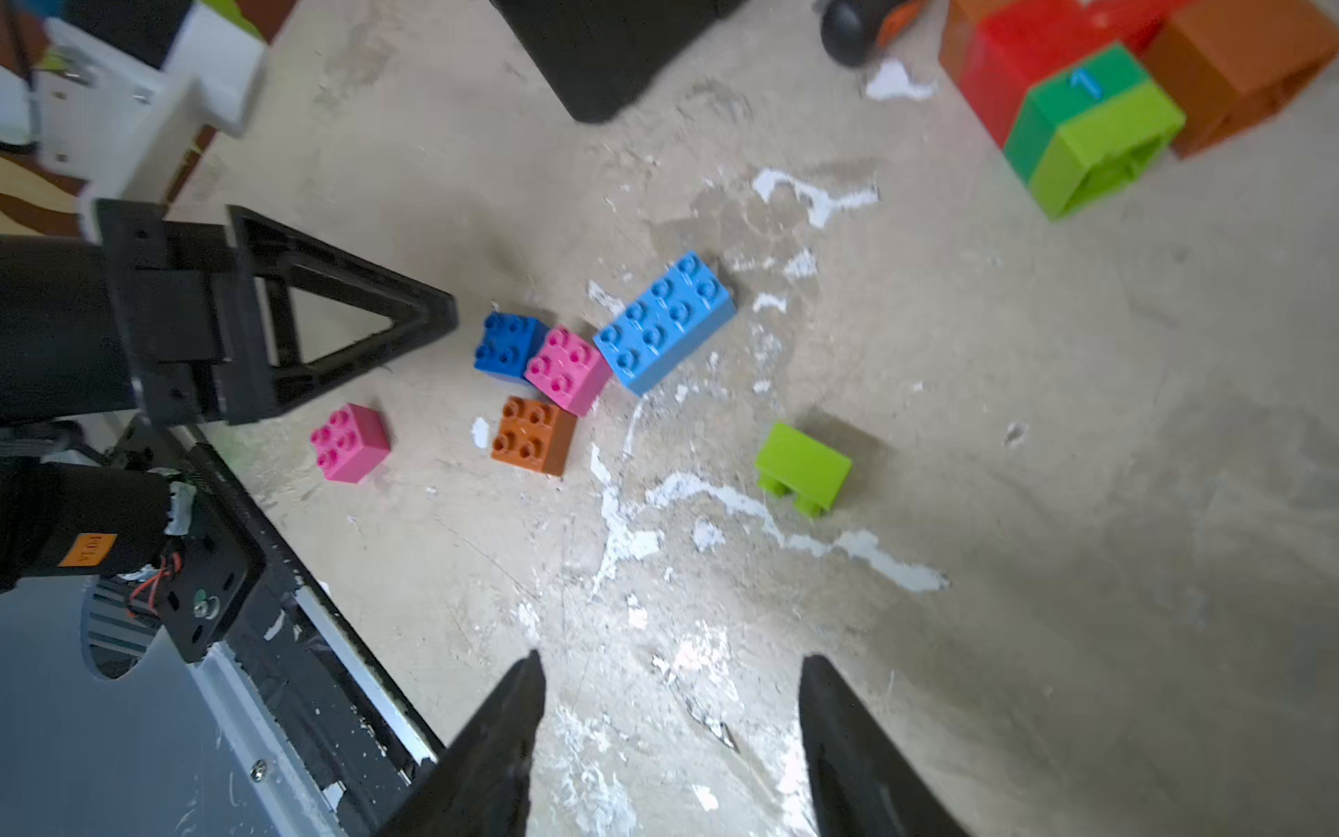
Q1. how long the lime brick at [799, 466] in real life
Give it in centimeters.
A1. 3.1

